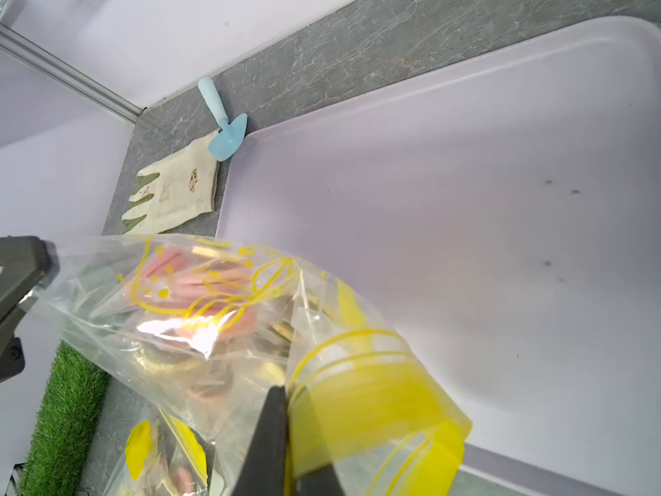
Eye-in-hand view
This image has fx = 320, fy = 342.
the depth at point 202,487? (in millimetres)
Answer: Point 202,487 sits about 284mm away.
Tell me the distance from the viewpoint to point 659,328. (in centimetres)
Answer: Estimated at 19.1cm.
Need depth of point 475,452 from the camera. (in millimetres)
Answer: About 216mm from the camera.
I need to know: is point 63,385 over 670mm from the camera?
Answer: Nope
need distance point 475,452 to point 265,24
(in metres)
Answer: About 0.506m, straight-line.
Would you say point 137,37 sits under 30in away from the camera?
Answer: Yep
